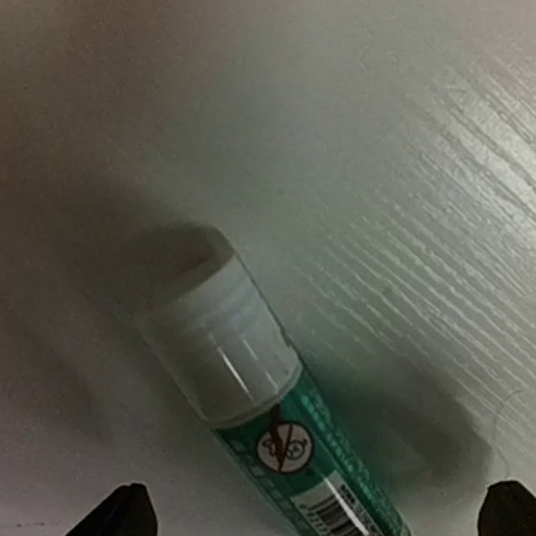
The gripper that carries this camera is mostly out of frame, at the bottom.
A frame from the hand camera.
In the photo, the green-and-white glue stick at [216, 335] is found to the left of the gripper.
